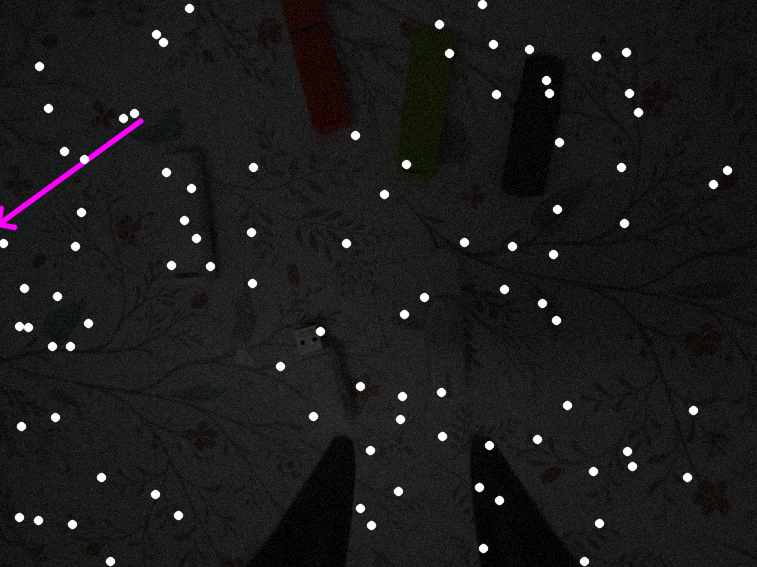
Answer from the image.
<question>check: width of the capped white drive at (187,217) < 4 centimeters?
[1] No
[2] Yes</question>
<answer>2</answer>
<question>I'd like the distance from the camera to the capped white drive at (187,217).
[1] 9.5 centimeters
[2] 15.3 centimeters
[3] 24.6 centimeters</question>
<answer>2</answer>
